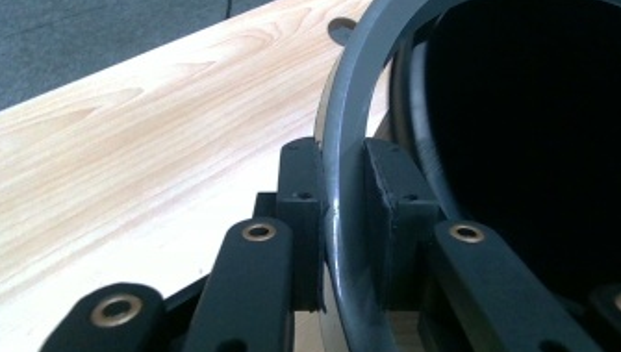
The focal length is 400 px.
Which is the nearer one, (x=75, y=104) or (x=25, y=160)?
(x=25, y=160)

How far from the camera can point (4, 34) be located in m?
1.12

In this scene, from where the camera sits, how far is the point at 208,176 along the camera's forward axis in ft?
1.33

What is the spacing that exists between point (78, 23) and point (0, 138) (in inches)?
38.57

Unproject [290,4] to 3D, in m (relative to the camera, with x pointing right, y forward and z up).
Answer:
(-0.026, 0.523, 0.221)

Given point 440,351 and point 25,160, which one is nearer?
point 440,351

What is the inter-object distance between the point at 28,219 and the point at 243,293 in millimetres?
382

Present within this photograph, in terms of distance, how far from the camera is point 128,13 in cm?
123.3

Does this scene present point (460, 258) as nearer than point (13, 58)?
Yes

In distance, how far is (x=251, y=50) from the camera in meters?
0.48

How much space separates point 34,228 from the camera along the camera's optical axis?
0.35 meters

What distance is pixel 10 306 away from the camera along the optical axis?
1.076ft

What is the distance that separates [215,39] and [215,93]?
7.5 centimetres

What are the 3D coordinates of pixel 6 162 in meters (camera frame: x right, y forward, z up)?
(-0.281, 0.374, 0.013)

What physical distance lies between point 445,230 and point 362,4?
1.753 ft

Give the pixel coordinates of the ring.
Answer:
(354, 269)

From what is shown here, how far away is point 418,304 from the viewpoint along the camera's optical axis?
0.09 metres

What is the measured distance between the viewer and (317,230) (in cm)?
8.3
